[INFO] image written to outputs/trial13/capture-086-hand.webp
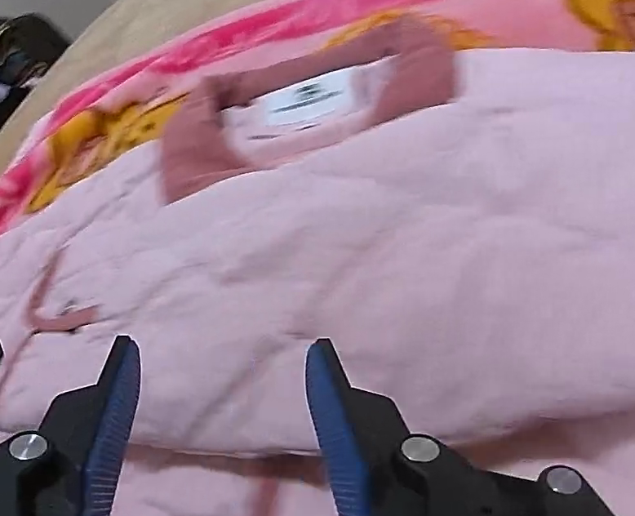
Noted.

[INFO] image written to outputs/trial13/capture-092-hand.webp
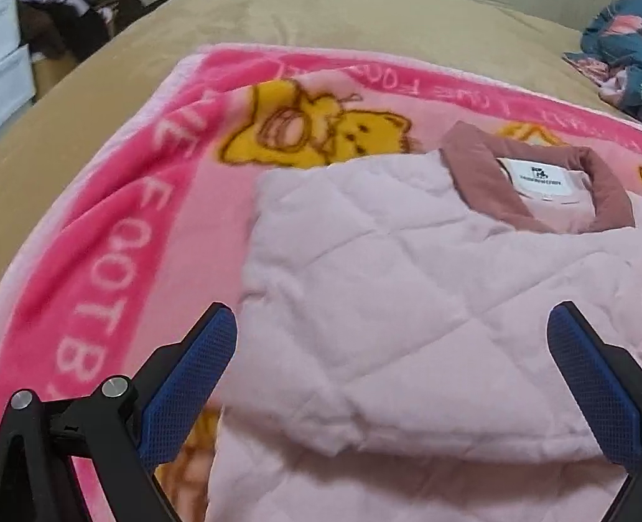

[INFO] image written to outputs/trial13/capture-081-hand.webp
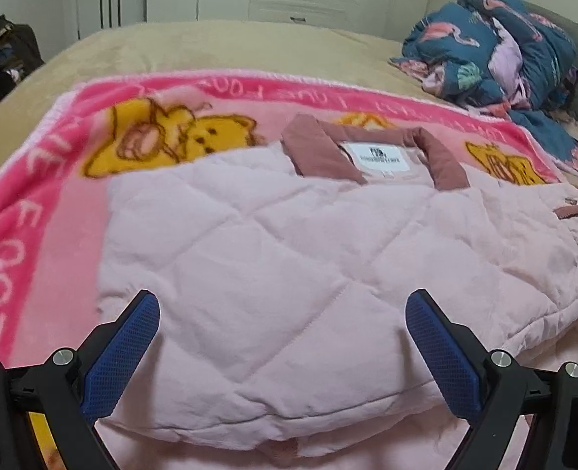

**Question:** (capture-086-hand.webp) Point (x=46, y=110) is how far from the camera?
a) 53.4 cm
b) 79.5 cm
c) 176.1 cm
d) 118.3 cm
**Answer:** b

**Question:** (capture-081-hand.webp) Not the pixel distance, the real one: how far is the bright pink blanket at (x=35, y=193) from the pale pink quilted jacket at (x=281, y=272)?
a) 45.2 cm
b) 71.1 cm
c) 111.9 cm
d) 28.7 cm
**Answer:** d

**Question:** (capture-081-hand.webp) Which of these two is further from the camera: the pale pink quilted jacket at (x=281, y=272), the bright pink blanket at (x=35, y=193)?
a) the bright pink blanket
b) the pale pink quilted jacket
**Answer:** a

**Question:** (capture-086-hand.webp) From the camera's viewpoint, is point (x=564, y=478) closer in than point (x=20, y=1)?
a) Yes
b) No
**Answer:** a

